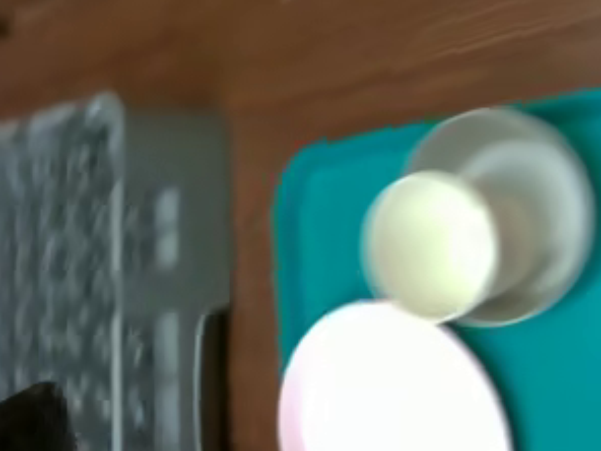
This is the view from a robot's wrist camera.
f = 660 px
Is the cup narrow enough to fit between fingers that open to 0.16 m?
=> yes
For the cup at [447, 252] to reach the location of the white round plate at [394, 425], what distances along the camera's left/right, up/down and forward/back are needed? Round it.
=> 0.03 m to the left, 0.13 m down, 0.11 m forward
